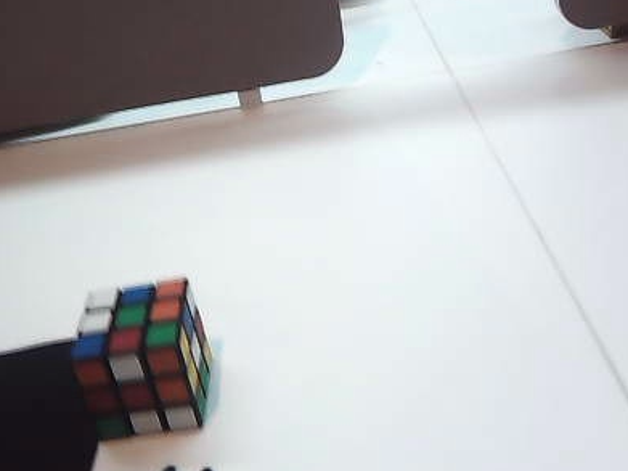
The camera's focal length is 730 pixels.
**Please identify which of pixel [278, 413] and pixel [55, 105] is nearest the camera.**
pixel [278, 413]

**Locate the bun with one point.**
This image doesn't seem to have a bun in it.

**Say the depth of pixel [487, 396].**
37.6 cm

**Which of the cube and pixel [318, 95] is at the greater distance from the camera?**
pixel [318, 95]

